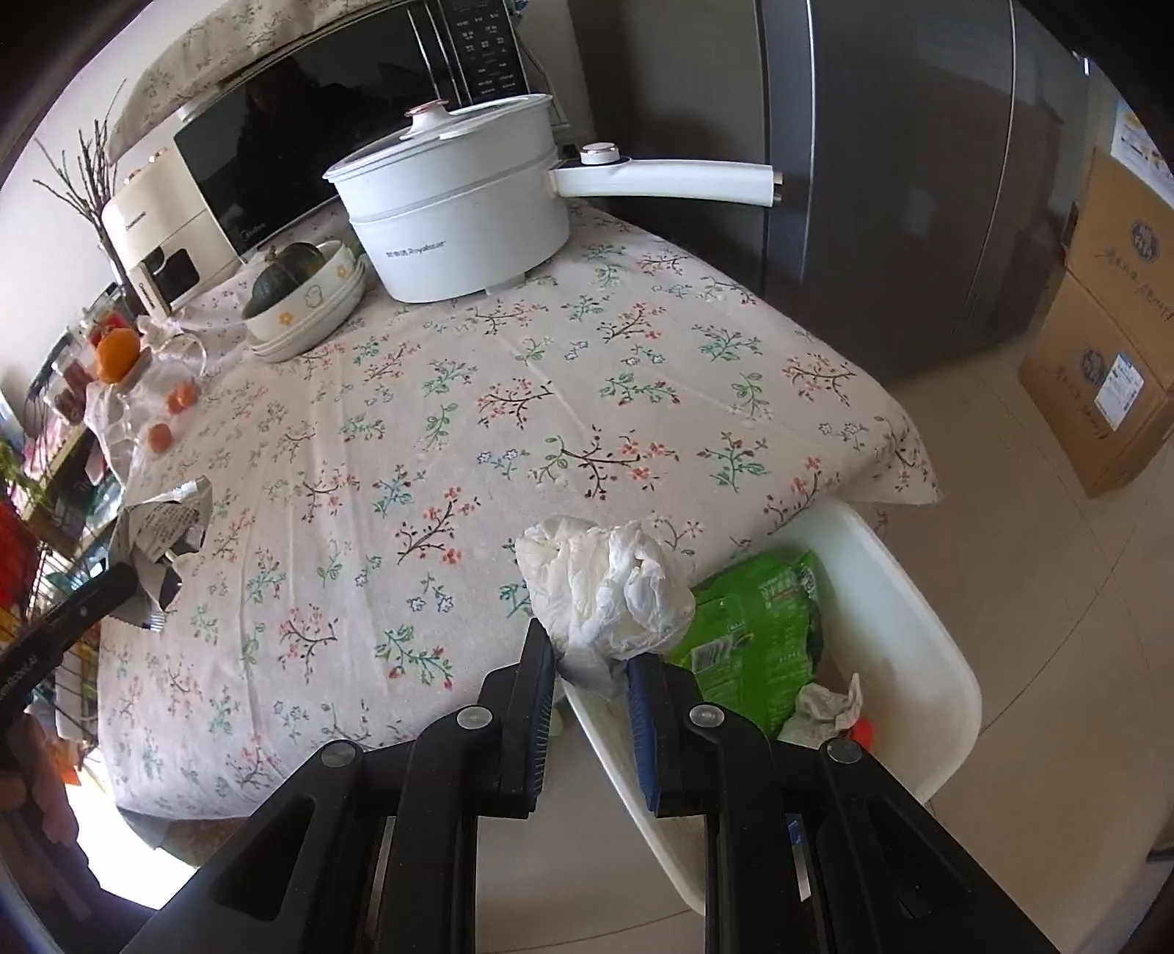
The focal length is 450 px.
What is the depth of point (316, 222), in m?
0.451
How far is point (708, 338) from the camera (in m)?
0.313
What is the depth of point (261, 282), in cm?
35.6
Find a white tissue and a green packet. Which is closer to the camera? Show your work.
White tissue: at (609, 597), depth ≈ 10.0 cm
Green packet: at (752, 647), depth ≈ 31.0 cm
Depths: 10.0 < 31.0
Closer to the camera: white tissue
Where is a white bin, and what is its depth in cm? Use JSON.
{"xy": [923, 704], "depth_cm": 24.0}
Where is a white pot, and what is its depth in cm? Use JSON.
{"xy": [454, 203], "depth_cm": 30.1}
